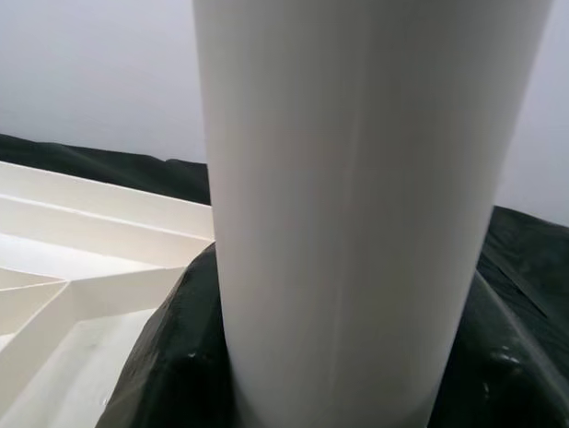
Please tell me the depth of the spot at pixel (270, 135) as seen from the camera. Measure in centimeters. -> Depth: 5.1 centimeters.
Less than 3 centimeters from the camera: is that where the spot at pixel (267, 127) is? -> No.
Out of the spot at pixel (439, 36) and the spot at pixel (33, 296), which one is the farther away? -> The spot at pixel (33, 296) sits farther back.
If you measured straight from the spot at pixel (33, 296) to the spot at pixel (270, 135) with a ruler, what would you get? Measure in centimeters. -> Estimated: 24.0 centimeters.
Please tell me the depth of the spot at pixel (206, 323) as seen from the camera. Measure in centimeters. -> Close to 5.9 centimeters.
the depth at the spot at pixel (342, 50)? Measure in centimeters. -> That's 4.5 centimeters.
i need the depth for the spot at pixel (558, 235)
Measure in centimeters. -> Depth: 48.2 centimeters.
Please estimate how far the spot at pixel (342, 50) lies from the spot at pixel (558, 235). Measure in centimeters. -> Around 56.1 centimeters, point to point.
